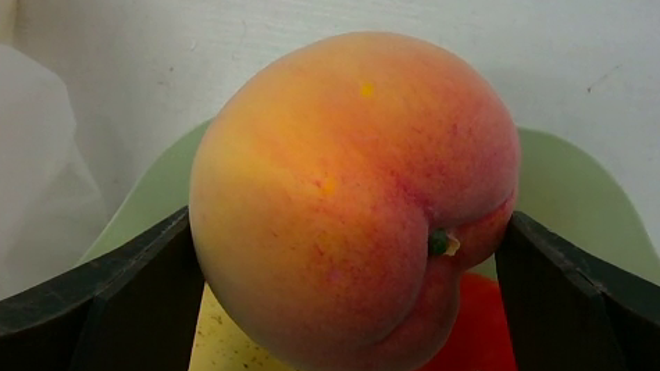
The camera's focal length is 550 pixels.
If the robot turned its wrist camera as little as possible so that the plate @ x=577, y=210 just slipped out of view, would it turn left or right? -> Left
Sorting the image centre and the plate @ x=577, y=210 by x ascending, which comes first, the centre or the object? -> The centre
